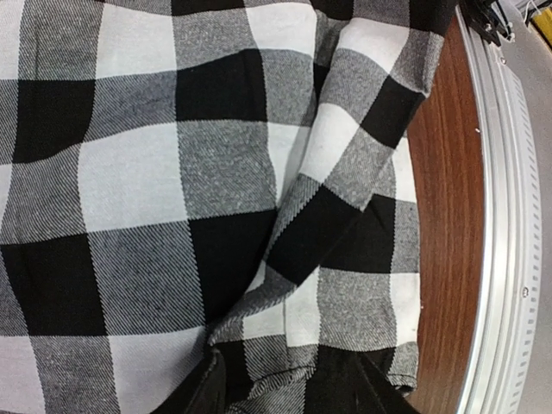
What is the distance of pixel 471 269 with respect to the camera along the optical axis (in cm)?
18.1

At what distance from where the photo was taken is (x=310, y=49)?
13.5 centimetres

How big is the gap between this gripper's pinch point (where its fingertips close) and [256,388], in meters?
0.027

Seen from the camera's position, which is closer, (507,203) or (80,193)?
(80,193)

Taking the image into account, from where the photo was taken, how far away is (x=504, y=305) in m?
0.193

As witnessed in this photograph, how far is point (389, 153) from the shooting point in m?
0.132

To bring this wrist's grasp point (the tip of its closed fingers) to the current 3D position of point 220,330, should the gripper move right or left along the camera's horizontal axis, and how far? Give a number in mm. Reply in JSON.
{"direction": "left", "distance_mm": 23}

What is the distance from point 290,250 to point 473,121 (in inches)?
8.44

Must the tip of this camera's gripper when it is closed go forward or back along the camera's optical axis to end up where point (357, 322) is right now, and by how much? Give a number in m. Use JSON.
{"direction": "forward", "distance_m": 0.032}

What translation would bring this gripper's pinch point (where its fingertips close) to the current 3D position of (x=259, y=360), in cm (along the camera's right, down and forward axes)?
(-1.1, 0.6, 1.5)

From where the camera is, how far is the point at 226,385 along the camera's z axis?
0.101 meters

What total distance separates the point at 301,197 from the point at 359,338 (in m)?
0.069

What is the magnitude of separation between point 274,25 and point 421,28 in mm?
81

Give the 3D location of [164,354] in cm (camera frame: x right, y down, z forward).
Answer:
(-4.4, 5.1, 9.3)

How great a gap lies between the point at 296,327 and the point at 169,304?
5.2 cm

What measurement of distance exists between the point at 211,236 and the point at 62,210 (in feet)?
0.201

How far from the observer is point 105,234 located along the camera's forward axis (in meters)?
0.093

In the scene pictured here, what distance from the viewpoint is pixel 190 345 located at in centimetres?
9.8

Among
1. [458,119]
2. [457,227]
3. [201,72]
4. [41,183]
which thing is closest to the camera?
[41,183]

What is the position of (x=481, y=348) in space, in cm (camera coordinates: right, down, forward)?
(15.8, 10.6, 17.7)

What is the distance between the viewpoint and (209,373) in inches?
2.99

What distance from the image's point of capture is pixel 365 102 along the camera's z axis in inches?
5.24

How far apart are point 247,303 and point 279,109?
8.5 centimetres

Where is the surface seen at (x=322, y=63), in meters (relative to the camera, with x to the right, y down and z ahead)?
(0.023, -0.088, 0.151)

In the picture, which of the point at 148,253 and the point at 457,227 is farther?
the point at 457,227

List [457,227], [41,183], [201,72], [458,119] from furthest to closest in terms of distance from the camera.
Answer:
1. [458,119]
2. [457,227]
3. [201,72]
4. [41,183]

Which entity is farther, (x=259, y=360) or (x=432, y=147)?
(x=432, y=147)
